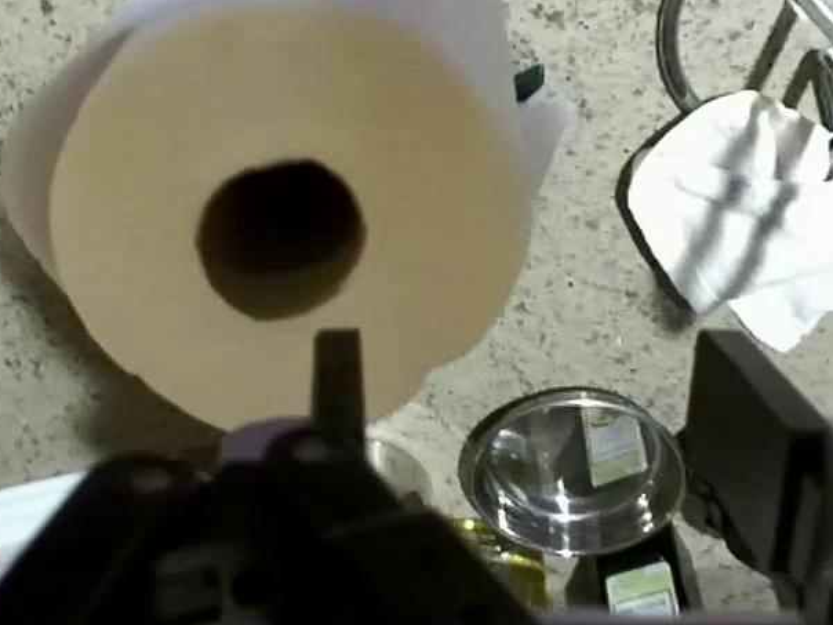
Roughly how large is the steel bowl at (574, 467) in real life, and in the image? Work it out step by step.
Real size ~ 13.7 cm
Opposite edges: (458, 471), (681, 471)
Size in pixels = 681 - 458 = 223 px
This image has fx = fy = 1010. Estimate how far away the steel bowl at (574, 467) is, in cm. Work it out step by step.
Depth = focal length * real size / size in pixels = 1010 * 13.7 / 223 = 62.0 cm
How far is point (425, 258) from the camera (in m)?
0.246
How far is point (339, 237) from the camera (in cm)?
25.9
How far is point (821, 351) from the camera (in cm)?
58.7
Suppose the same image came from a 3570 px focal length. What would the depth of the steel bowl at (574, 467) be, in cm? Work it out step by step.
Depth = focal length * real size / size in pixels = 3570 * 13.7 / 223 = 219.3 cm
